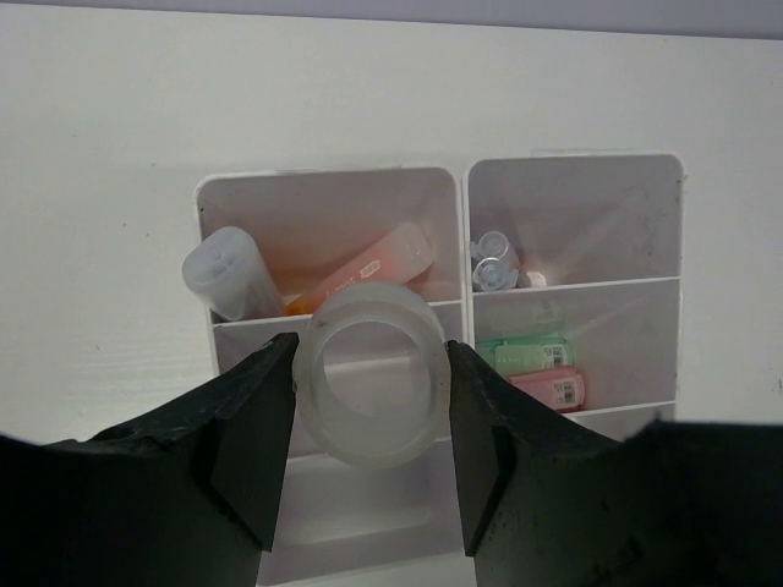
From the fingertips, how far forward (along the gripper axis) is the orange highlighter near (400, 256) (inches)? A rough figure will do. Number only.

3

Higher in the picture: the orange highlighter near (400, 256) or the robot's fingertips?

The orange highlighter near (400, 256)

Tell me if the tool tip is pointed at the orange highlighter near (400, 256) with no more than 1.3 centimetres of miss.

No

